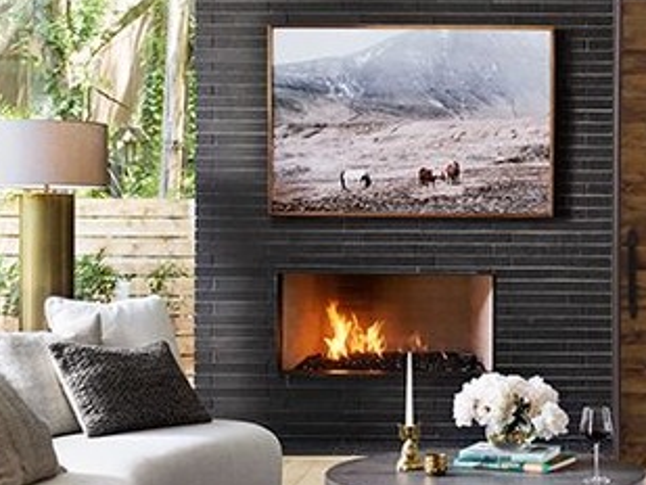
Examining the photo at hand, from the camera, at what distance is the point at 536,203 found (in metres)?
7.24

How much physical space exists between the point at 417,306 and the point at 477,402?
9.80 feet

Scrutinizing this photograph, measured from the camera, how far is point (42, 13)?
301 inches

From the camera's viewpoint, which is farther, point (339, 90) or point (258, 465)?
point (339, 90)

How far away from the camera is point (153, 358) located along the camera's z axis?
542 cm

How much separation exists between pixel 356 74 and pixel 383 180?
0.54m

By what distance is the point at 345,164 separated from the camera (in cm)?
735

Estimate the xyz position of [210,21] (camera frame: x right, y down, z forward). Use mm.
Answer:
(-555, -1091, 7450)

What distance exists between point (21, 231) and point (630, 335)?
9.69 ft

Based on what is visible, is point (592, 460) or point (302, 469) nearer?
point (592, 460)

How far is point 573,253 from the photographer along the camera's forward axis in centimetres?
726

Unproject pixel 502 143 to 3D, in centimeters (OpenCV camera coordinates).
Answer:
(88, -49, 726)

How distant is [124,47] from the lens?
7538 mm

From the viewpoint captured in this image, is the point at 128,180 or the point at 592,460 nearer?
the point at 592,460

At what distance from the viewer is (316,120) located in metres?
7.37

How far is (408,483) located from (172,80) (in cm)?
377

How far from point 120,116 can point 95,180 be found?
32.3 inches

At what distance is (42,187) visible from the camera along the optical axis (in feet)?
22.8

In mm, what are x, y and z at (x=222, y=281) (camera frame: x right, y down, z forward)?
(-494, 192, 7418)

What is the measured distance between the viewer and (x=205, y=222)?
24.4ft

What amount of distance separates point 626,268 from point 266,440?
8.21 ft
